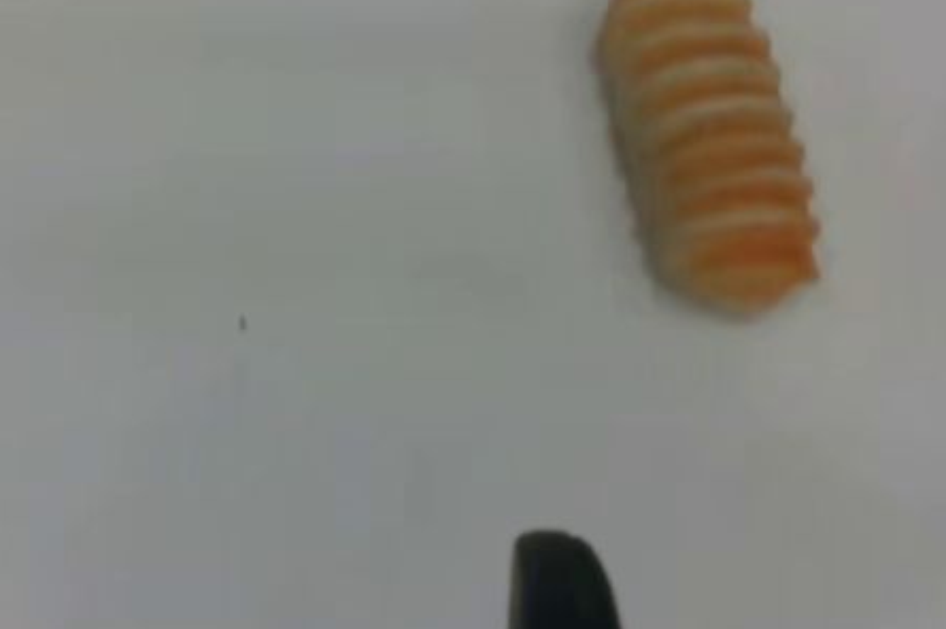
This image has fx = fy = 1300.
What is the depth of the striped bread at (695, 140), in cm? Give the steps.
Actual size ~ 6.4 cm
Endpoints: (624, 161), (789, 114)
Size in the image = sqrt((789 - 624)**2 + (161 - 114)**2) = 172 px
Depth = focal length * actual size / size in the image = 1300 * 6.4 / 172 = 48.4 cm
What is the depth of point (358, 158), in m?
0.535
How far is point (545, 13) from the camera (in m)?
0.560
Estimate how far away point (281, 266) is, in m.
0.517
